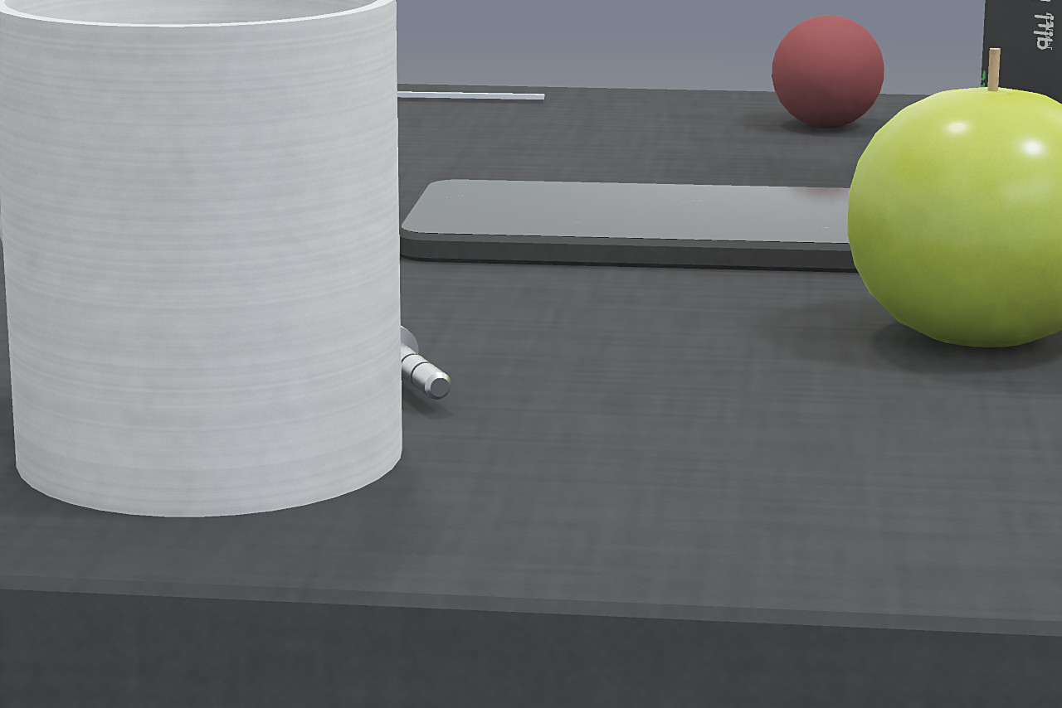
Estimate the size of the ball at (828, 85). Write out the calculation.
Real span ≈ 3.9 cm
Endpoints: (828, 15), (828, 127)
Apparent span = 127 − 15 = 112 px
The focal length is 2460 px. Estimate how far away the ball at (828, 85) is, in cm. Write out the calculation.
Depth = focal length × real span ÷ apparent span = 2460 × 3.9 ÷ 112 = 85.7 cm
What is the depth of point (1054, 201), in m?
0.569
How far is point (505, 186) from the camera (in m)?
0.744
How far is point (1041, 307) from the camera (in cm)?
57.8
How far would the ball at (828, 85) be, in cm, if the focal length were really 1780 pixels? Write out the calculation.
Depth = focal length × real span ÷ apparent span = 1780 × 3.9 ÷ 112 = 62.0 cm
